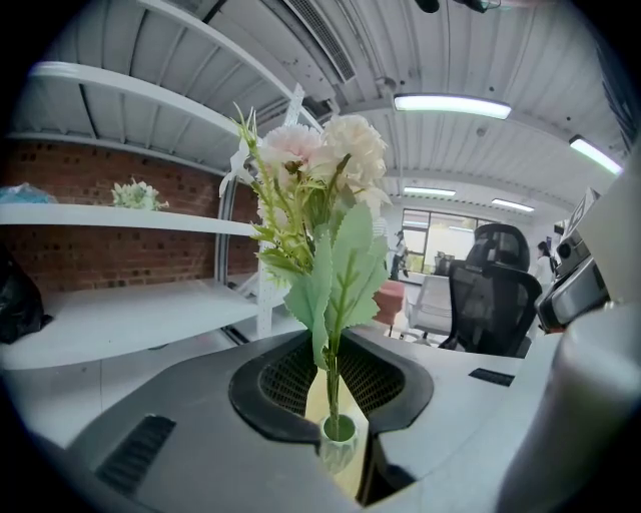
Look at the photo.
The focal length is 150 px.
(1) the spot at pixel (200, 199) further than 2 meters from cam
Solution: Nope
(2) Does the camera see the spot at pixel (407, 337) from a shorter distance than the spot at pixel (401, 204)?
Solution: Yep
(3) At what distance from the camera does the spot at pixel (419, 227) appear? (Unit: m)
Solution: 4.81 meters
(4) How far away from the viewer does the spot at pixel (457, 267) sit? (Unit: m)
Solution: 0.60 meters
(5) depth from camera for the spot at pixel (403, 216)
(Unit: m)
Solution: 4.99 meters
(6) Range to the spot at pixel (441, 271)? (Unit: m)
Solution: 3.44 meters
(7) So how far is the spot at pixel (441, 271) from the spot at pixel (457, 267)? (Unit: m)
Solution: 3.78 meters
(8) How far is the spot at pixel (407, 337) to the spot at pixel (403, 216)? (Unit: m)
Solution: 4.53 meters
